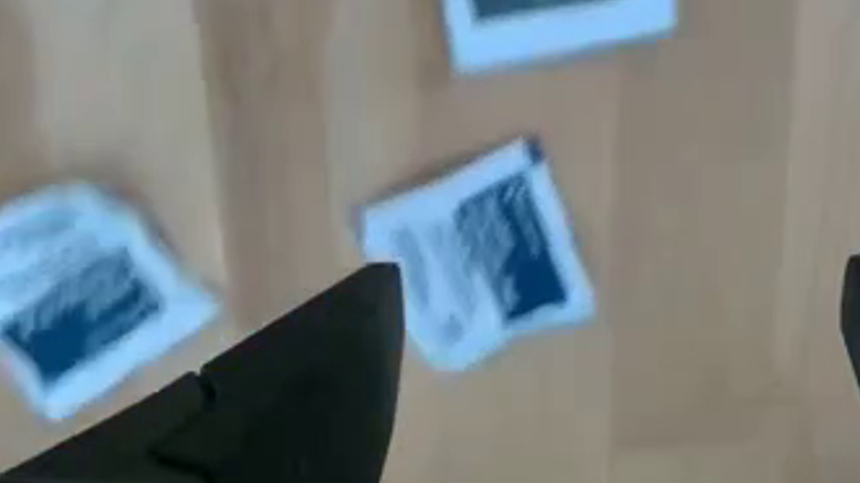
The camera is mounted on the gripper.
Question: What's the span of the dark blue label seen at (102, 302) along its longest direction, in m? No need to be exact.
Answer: 0.03 m

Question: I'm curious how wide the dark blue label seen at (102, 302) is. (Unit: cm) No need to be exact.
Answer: 2 cm

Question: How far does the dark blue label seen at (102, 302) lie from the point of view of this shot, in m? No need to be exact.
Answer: 0.19 m

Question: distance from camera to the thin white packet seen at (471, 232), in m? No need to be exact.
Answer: 0.20 m

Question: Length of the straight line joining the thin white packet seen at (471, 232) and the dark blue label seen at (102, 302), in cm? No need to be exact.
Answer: 8 cm

